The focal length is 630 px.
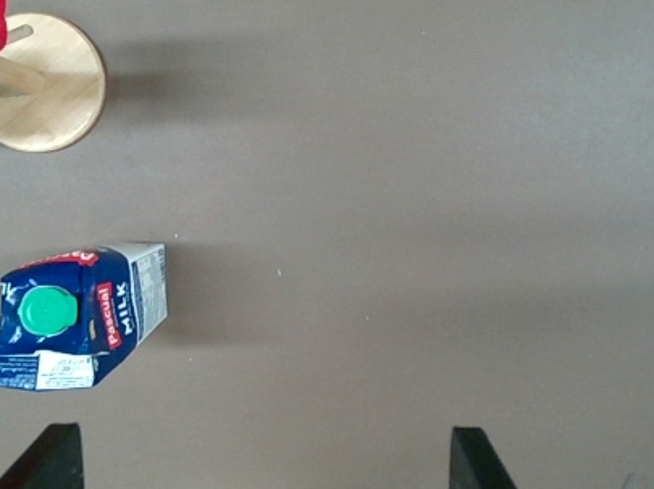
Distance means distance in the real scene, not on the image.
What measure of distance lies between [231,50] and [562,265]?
373 millimetres

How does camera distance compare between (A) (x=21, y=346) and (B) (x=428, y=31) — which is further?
(B) (x=428, y=31)

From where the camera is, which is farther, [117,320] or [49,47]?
[49,47]

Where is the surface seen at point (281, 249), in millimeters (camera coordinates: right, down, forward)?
(-43, 4, 593)

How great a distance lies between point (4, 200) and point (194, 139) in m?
0.189

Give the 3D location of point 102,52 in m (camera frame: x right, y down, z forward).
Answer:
(-0.207, -0.177, 0.564)

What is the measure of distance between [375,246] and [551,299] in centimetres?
17.8

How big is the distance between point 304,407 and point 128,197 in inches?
10.32

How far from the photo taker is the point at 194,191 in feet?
1.912

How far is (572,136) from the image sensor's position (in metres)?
0.594

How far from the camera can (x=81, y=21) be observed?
0.560 meters

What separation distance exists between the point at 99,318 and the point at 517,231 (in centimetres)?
38.7

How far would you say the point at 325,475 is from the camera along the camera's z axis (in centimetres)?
62.0

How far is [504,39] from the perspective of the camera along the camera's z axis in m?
0.581

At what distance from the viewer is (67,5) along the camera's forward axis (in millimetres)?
558

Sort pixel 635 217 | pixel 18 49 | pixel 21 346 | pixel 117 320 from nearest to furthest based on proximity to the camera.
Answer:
1. pixel 21 346
2. pixel 117 320
3. pixel 18 49
4. pixel 635 217

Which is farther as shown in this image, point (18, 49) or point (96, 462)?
point (96, 462)

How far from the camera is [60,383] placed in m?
0.391

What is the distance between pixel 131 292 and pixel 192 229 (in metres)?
0.122

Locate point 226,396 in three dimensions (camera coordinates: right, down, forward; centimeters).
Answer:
(-9.7, 14.7, 60.6)

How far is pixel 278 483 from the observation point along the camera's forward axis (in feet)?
2.029

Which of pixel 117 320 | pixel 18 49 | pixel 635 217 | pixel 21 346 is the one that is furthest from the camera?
pixel 635 217

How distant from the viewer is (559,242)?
60.4 centimetres
